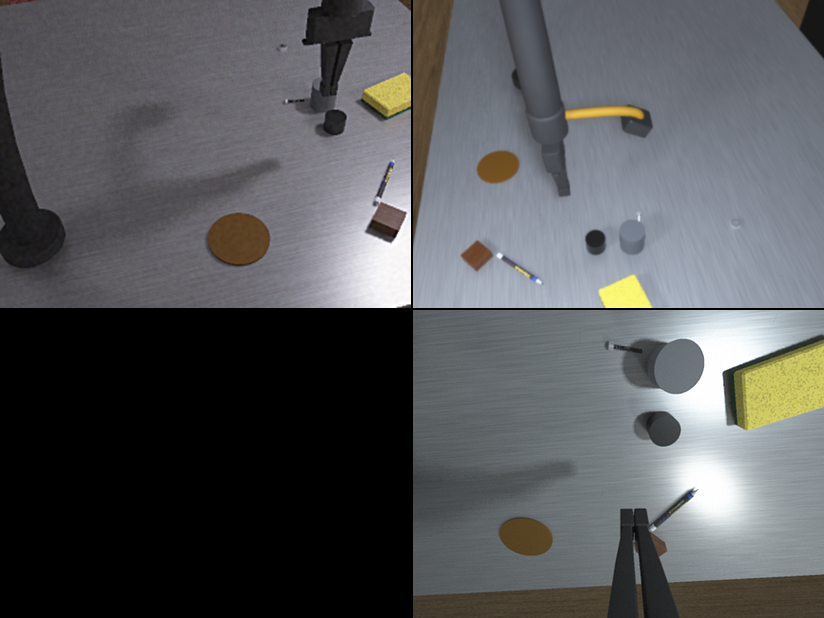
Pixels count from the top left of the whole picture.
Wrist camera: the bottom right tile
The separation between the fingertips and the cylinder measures 13.5 centimeters.
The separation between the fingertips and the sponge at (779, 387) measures 19.9 centimeters.
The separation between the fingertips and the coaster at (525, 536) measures 24.5 centimeters.
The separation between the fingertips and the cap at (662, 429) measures 10.7 centimeters.
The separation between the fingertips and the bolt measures 16.6 centimeters.
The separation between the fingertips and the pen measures 15.6 centimeters.
